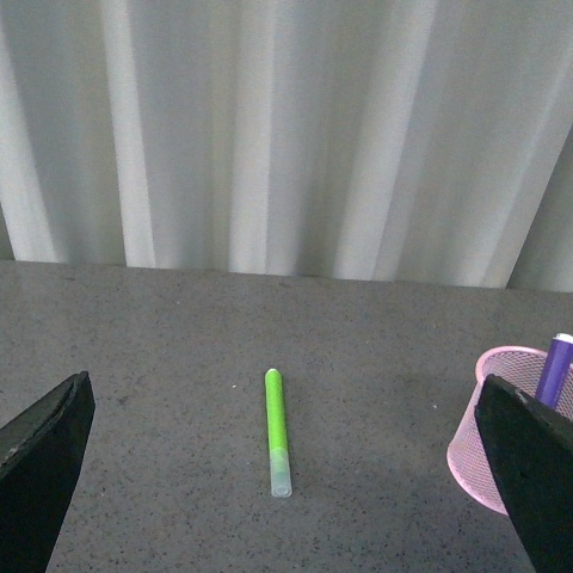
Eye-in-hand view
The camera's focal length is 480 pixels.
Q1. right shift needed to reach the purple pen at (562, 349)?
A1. yep

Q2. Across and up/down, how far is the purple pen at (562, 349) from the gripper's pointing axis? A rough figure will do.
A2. 23 centimetres right / 14 centimetres down

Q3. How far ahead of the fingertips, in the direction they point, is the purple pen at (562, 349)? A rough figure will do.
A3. 20 centimetres

